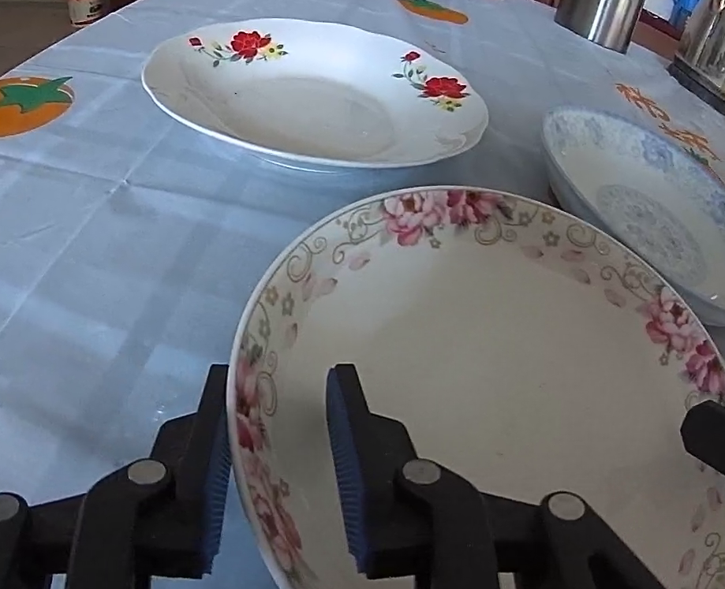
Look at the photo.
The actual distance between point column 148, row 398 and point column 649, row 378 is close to 17 cm.
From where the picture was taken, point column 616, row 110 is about 39 cm away.
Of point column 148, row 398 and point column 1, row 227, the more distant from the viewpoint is point column 1, row 227.
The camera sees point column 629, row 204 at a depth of 26 cm.
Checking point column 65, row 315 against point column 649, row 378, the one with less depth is point column 65, row 315.
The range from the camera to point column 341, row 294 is 15 cm.
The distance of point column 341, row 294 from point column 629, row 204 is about 20 cm.
